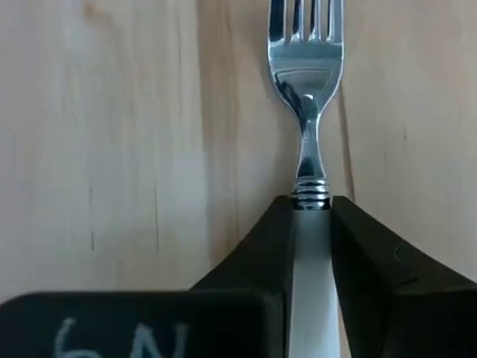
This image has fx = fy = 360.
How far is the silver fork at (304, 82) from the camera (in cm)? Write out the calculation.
Physical size: about 2.0 cm
Endpoints: (273, 82), (339, 82)
Size in the image = 339 - 273 = 66 px
Distance = focal length * physical size / size in the image = 360 * 2.0 / 66 = 10.9 cm
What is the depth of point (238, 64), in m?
0.116
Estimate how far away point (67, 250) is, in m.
0.109
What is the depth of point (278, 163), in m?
0.112
